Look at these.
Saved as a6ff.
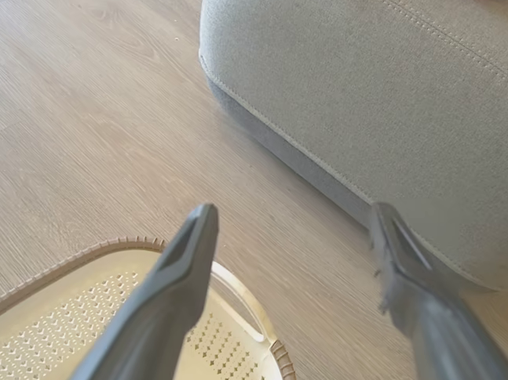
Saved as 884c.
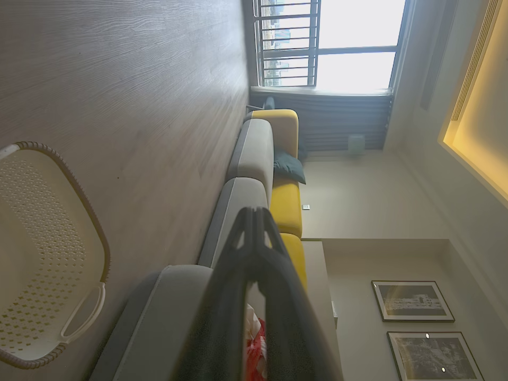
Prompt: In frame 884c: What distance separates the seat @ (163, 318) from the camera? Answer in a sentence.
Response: Measured from the camera, the seat @ (163, 318) is 26.8 in away.

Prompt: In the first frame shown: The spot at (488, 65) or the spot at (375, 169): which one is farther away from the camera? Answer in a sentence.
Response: Between the spot at (488, 65) and the spot at (375, 169), the greater distance from the camera belongs to the spot at (375, 169).

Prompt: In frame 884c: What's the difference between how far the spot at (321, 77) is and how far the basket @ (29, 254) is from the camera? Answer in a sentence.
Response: The spot at (321, 77) sits deeper in the scene than the basket @ (29, 254), by 135.8 in.

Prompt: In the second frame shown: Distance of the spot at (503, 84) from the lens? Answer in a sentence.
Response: The spot at (503, 84) is at a depth of 94.8 in.

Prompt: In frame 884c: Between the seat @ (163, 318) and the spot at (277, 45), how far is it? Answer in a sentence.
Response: The spot at (277, 45) and the seat @ (163, 318) are 150.3 in apart.

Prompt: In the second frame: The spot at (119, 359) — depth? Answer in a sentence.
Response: Looking through the camera, the spot at (119, 359) is about 24.0 in away.

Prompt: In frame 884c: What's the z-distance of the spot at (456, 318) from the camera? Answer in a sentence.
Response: Relative to the camera, the spot at (456, 318) sits at a depth of 79.5 in.

